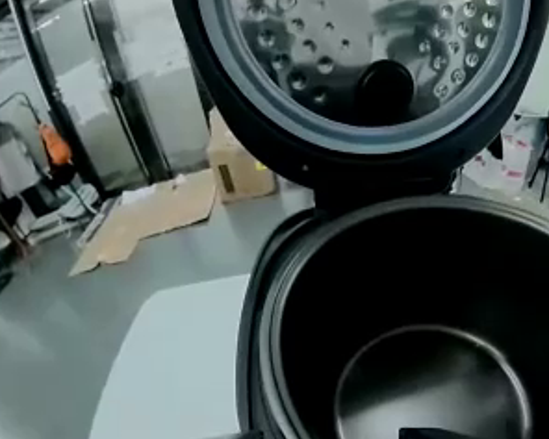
what depth is pixel [293, 200] at
A rough figure will do. Say it as you would aloud.
Answer:
seven feet
Which object lies further away from the lens, pixel [347, 47] or pixel [104, 208]?
Answer:
pixel [104, 208]
Check if pixel [212, 58] is closer to camera than pixel [277, 200]. True or false?
Answer:
true
